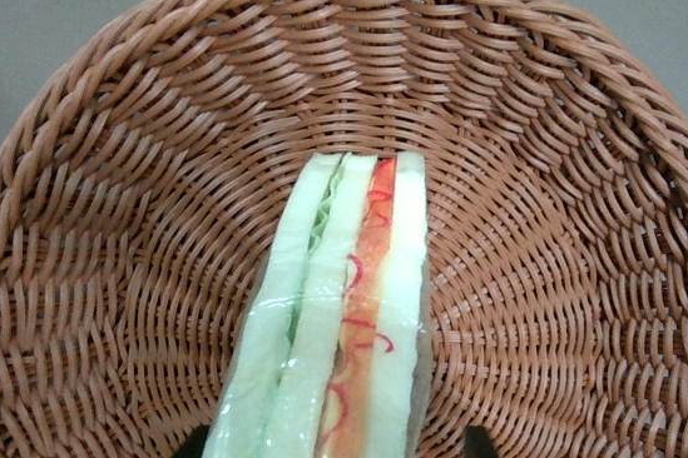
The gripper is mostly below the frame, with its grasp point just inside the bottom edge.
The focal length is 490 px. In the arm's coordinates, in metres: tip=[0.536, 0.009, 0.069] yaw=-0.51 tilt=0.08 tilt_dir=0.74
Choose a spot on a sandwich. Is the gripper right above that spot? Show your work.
Sandwich: pixel (338, 449)
Spot straight below the gripper: (345, 439)
Gap right in the picture ≈ 0.000 m
Gap up in the picture ≈ 0.016 m, after correcting for the viewing angle (in raw pixels, the point is below the landing spot)
Picture right, in the arm's axes = (cos(yaw), sin(yaw)) = (cos(-0.51), sin(-0.51)) = (0.873, -0.488)
Picture up, in the arm's axes = (-sin(yaw), cos(yaw)) = (0.488, 0.873)
Move = gap right × picture right + gap up × picture up = 0.000 × (0.873, -0.488) + 0.016 × (0.488, 0.873) = (0.008, 0.014) m
Goal = tip + move = (0.536, 0.009) + (0.008, 0.014) = (0.544, 0.023) m
Length of the move = √(0.008² + 0.014²) = 0.016 m
Lined up (within 0.02 m)? 0.016 < 0.02, so yes
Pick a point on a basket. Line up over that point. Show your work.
Basket: pixel (579, 227)
Spot straight below the gripper: (345, 439)
Gap right in the picture ≈ 0.101 m
Gap up in the picture ≈ 0.071 m
Picture right, in the arm's axes = (cos(yaw), sin(yaw)) = (cos(-0.51), sin(-0.51)) = (0.873, -0.488)
Picture up, in the arm's axes = (-sin(yaw), cos(yaw)) = (0.488, 0.873)
Move = gap right × picture right + gap up × picture up = 0.101 × (0.873, -0.488) + 0.071 × (0.488, 0.873) = (0.123, 0.013) m
Goal = tip + move = (0.536, 0.009) + (0.123, 0.013) = (0.659, 0.022) m
Length of the move = √(0.123² + 0.013²) = 0.124 m
Already lined up (within 0.02 m)? 0.124 ≥ 0.02, so no
